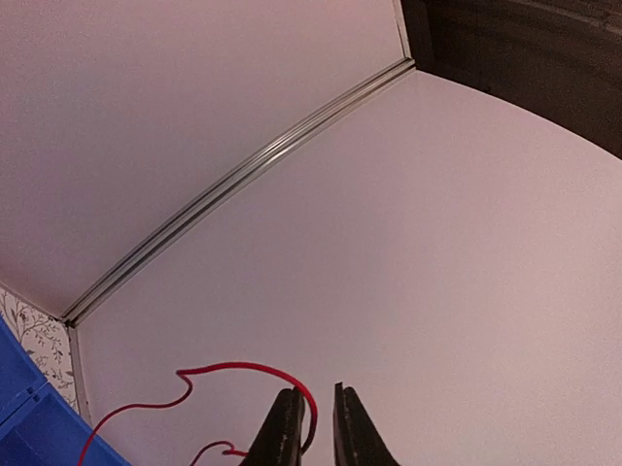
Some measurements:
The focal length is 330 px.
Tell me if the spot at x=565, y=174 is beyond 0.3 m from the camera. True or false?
true
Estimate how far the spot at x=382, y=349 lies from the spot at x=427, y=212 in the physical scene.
roughly 0.21 m
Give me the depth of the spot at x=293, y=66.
0.57 m.
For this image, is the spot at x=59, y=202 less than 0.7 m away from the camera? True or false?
true
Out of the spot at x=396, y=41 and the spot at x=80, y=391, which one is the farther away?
It's the spot at x=396, y=41.
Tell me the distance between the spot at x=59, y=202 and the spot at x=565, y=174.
0.83 m or so.
